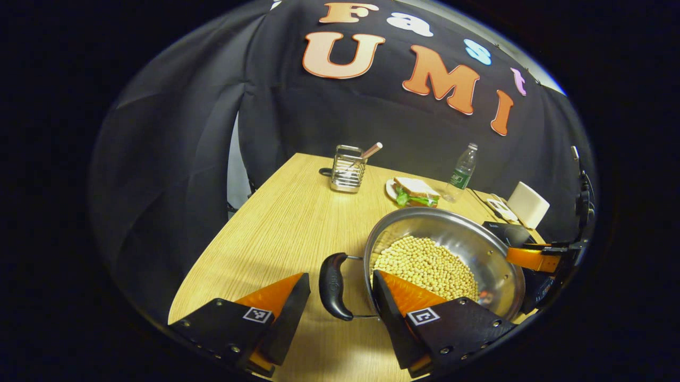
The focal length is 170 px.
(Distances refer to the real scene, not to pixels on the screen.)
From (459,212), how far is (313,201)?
0.447m

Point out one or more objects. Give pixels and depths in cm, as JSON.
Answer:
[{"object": "wood-grain table", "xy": [276, 223], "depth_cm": 26.2}]

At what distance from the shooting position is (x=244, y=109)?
559 millimetres

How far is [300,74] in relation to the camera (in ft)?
1.752

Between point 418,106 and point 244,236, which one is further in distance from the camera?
point 418,106

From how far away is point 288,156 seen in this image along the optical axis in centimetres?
78.7

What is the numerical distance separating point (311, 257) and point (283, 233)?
62 mm

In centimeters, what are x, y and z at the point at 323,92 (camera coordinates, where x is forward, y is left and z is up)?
(58.4, 6.9, 47.4)

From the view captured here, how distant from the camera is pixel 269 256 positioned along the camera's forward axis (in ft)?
0.656

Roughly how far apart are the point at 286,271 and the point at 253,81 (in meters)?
0.790

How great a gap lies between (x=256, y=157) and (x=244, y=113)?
0.806 feet

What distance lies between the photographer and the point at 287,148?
76.0cm

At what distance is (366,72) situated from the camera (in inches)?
20.01

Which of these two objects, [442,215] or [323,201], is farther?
[323,201]

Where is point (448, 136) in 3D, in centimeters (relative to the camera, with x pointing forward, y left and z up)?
(61.2, -48.7, 29.1)

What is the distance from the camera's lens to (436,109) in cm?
55.2

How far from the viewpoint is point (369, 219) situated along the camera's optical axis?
333mm

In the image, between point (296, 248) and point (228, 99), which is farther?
point (228, 99)
